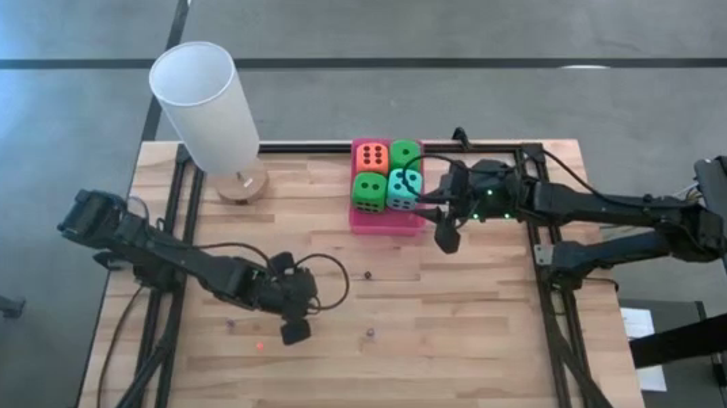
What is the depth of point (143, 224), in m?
0.675
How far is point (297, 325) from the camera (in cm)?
85.8
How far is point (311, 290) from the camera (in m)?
0.845
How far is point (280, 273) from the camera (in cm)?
91.9
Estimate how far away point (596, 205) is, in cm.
71.5
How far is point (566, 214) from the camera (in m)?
0.727
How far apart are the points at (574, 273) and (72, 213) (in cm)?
93.4
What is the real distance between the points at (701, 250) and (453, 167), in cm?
42.2
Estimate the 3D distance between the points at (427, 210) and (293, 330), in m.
0.359
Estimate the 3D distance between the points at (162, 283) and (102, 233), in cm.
24.0
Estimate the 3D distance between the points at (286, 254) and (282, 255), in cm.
0.9
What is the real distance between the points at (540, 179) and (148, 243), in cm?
66.8
